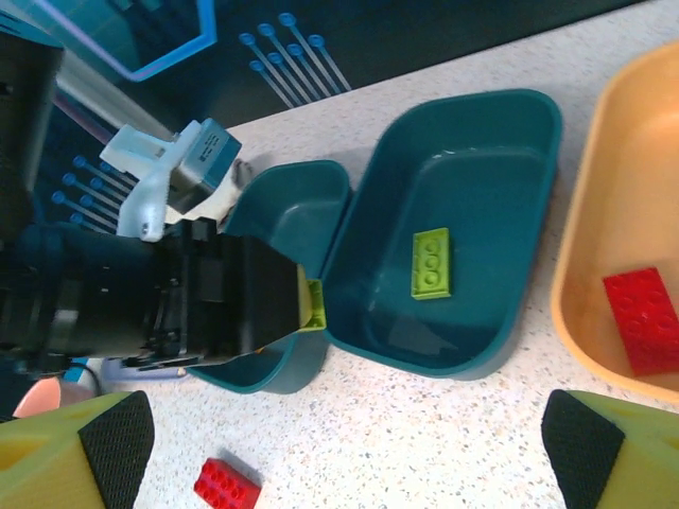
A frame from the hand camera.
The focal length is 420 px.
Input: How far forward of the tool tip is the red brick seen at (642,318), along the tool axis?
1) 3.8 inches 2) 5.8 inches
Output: 2
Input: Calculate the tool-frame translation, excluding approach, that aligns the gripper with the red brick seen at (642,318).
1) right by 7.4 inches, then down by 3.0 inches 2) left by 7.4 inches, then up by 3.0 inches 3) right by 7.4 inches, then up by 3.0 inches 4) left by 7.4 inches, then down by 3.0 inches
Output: 1
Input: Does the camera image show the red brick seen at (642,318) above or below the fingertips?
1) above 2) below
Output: 1
